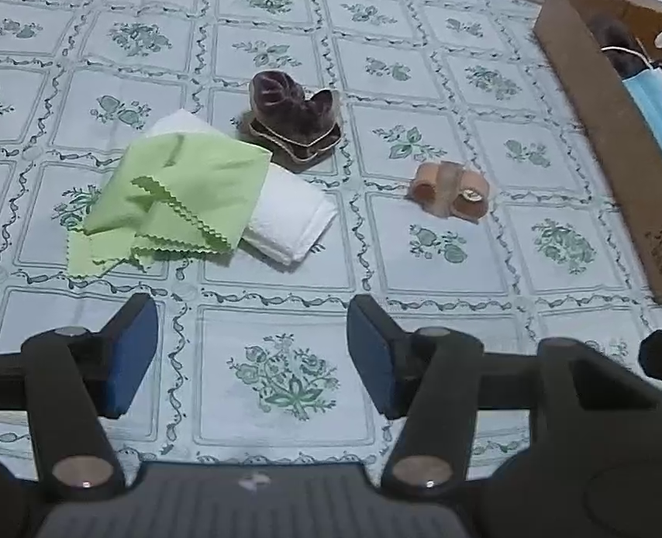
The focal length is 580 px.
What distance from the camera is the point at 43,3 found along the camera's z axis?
389 mm

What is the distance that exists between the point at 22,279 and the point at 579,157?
412 millimetres

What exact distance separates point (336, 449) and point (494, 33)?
1.432 feet

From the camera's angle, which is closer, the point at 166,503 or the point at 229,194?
the point at 166,503

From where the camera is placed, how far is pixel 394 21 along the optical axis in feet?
1.62

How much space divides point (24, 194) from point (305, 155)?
0.17 metres

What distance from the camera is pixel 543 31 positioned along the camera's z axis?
52.8 cm

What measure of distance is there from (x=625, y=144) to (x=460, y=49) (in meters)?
0.18

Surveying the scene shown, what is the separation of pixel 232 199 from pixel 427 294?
12.2 centimetres

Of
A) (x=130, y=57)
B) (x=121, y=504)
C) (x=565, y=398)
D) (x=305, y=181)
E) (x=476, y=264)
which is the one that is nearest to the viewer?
(x=121, y=504)

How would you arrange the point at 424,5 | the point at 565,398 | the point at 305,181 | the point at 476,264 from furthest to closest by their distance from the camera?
the point at 424,5, the point at 476,264, the point at 305,181, the point at 565,398

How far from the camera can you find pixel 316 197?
31.7 centimetres

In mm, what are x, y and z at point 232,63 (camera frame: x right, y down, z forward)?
(-72, -151, 402)

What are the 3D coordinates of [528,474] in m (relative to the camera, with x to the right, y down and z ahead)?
(0.024, 0.025, 0.063)

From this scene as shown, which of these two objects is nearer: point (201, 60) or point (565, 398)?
point (565, 398)

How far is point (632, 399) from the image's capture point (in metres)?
0.08

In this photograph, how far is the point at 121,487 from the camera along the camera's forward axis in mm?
61

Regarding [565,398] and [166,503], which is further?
[565,398]

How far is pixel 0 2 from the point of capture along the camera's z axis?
37.5 centimetres

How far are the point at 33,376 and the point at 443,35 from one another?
1.644 ft

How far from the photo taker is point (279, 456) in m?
0.26

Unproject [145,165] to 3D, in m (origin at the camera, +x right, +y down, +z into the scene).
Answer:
(-0.097, -0.053, 0.287)

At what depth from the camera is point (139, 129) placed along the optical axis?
1.122ft
